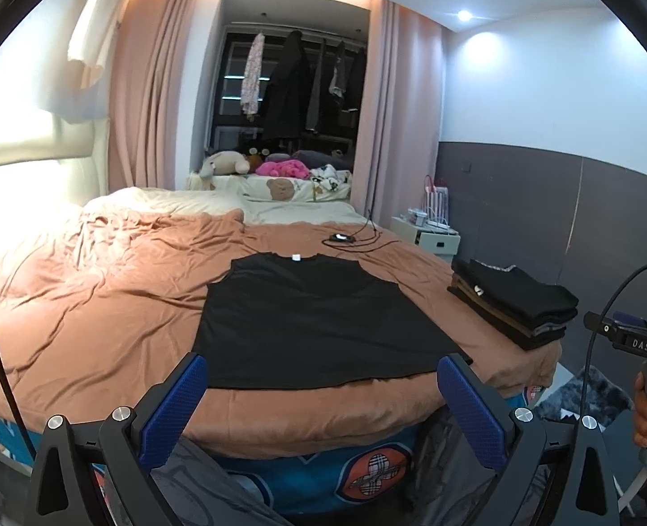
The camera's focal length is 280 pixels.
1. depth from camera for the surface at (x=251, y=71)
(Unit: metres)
1.6 metres
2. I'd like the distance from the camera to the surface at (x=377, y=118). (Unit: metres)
1.8 metres
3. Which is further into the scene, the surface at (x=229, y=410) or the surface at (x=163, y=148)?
The surface at (x=163, y=148)
